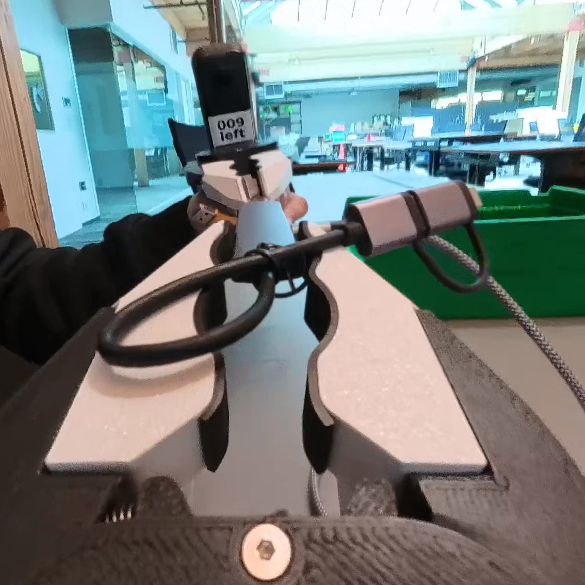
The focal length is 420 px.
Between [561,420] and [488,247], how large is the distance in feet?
0.542

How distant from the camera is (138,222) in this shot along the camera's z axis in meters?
0.391

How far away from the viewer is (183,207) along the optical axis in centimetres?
37.7

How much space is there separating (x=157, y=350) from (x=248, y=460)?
19.9 centimetres

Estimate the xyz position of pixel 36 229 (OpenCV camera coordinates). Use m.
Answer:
(-0.537, -0.134, 0.823)

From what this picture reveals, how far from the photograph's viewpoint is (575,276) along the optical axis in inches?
16.17

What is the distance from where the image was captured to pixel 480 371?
3.25 inches

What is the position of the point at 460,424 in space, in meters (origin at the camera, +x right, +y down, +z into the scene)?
(0.027, 0.021, 0.072)

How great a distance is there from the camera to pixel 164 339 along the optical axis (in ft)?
0.281

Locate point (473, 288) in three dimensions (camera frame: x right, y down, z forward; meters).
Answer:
(0.077, -0.003, 0.185)

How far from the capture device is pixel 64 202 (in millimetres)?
4638

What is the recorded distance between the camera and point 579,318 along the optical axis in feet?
1.412

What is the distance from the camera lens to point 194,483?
24.0cm

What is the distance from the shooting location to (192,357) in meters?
0.081

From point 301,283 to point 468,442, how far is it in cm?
46.0
